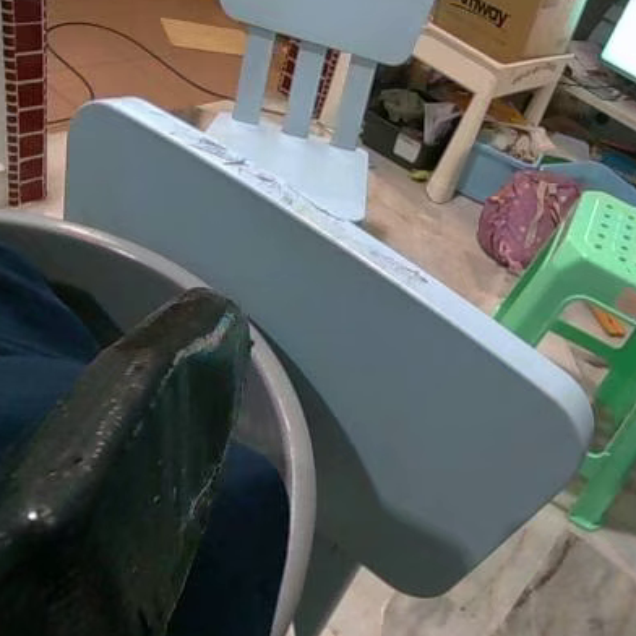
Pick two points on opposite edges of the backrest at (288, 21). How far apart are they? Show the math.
Actual size ~ 29.7 cm
Edge pixels: (221, 3), (409, 54)
Size in pixels = sqrt((409 - 221)**2 + (54 - 3)**2) = 195 px
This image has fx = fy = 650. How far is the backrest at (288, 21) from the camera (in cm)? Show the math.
Distance = focal length * actual size / size in pixels = 650 * 29.7 / 195 = 99.0 cm
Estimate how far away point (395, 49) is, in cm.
103.0
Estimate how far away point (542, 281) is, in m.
0.905
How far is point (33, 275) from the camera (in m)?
0.315
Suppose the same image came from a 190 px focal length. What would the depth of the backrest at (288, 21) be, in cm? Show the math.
Distance = focal length * actual size / size in pixels = 190 * 29.7 / 195 = 28.9 cm
